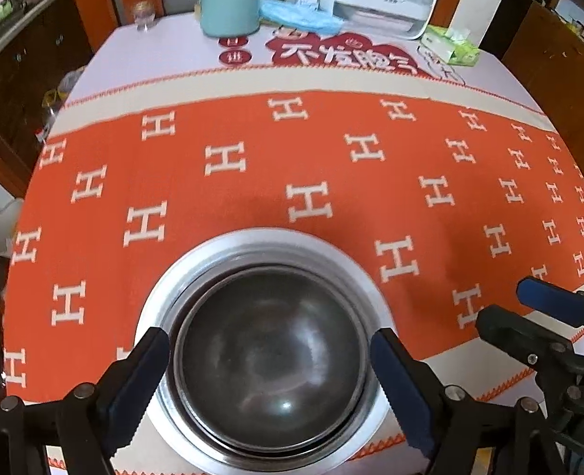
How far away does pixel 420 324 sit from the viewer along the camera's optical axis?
265 millimetres

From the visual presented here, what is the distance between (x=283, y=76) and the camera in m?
0.41

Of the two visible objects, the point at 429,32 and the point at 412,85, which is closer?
the point at 412,85

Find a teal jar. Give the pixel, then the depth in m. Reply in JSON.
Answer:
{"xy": [228, 8], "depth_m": 0.396}

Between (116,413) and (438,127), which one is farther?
(438,127)

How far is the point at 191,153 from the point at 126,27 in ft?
1.76

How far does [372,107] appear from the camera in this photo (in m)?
0.40

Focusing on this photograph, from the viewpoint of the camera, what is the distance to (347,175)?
331 mm

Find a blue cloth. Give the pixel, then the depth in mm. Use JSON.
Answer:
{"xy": [296, 17], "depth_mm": 472}

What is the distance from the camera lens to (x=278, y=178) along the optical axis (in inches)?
12.50

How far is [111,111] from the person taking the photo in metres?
0.34

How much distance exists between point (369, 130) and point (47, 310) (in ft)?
1.48

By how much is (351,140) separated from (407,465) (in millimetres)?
376

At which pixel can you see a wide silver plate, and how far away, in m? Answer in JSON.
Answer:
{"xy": [240, 245], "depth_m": 0.259}

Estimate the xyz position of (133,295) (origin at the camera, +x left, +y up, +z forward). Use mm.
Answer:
(150, -54, 243)

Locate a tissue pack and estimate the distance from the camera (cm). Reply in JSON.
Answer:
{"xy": [451, 43], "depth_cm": 48.5}

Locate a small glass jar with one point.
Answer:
[143, 14]

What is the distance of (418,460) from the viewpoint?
204mm

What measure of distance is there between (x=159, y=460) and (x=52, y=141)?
0.45 meters

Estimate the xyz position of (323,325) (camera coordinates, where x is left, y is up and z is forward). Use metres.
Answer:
(-0.029, -0.077, 0.247)

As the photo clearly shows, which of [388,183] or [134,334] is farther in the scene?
[388,183]

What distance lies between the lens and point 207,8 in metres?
0.40
